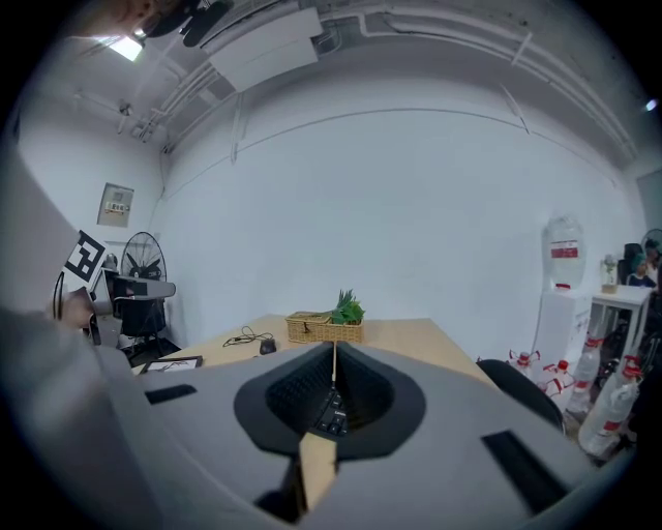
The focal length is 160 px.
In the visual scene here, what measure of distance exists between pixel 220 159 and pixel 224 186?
0.361 meters

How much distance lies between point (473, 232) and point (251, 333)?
122.7 centimetres

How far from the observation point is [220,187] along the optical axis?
3.655 ft

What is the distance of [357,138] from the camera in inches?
32.51

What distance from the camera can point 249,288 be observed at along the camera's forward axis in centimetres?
101.6

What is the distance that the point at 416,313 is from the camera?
742mm

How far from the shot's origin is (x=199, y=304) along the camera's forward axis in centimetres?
119.3

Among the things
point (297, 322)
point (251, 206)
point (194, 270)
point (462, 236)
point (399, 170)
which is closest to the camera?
point (297, 322)

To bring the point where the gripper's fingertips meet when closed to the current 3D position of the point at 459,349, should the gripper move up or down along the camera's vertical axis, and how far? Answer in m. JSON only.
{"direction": "down", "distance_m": 0.230}

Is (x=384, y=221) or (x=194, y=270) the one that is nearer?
(x=384, y=221)

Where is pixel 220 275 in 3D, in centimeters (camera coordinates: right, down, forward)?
(-91.4, 8.2, 109.8)

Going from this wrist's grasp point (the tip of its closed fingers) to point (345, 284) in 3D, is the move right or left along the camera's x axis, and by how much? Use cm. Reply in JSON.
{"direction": "right", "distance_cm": 6.9}

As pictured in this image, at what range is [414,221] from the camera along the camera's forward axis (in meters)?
0.751

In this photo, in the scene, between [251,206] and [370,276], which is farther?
[251,206]

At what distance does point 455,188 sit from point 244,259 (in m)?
1.405

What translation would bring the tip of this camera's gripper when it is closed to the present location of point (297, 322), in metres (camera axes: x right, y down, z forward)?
(-0.136, 0.166, 0.470)

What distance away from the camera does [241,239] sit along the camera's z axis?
1.036m

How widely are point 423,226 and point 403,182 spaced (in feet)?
0.870

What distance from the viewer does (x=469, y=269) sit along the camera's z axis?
2.204 ft

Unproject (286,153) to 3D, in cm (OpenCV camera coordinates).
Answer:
(-34.5, -79.7, 95.1)

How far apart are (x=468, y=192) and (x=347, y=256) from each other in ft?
2.575

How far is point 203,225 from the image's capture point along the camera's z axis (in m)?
1.170

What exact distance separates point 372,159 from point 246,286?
1165 millimetres

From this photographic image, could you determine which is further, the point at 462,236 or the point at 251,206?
the point at 251,206

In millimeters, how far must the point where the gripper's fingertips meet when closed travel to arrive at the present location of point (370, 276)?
729

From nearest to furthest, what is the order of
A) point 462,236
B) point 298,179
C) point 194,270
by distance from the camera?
1. point 462,236
2. point 298,179
3. point 194,270

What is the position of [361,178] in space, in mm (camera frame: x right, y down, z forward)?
(154, -498, 821)
